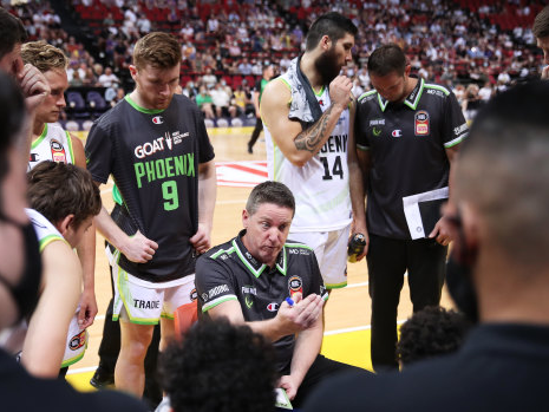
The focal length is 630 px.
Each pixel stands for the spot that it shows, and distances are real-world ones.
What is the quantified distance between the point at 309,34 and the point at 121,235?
1707mm

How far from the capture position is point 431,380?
0.85 metres

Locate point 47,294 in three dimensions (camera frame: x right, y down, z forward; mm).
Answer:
(-618, 241, 1700)

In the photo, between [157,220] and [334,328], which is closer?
[157,220]

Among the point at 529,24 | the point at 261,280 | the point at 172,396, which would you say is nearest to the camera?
the point at 172,396

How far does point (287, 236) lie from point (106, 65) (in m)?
19.2

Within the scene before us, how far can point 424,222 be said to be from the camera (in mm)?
3857

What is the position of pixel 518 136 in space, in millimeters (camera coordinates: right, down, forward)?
(344, -98, 915)

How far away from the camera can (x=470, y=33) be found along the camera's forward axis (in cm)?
3156

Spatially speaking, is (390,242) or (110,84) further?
(110,84)

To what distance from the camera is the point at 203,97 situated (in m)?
20.4

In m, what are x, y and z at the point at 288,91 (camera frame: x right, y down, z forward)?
(0.08, -0.69, 3.85)

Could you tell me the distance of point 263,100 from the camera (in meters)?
3.91

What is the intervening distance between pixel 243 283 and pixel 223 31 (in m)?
23.8

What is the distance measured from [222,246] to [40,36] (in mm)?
19308

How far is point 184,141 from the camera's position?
3.67m

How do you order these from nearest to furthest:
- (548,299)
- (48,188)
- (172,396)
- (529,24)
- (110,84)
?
1. (548,299)
2. (172,396)
3. (48,188)
4. (110,84)
5. (529,24)

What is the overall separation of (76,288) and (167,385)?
55 cm

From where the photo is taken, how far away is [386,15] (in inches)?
1219

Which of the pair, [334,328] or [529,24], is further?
[529,24]

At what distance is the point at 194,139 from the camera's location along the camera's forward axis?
3738mm

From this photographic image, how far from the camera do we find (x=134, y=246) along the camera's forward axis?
3.45 meters

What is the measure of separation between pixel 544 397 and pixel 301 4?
101 ft
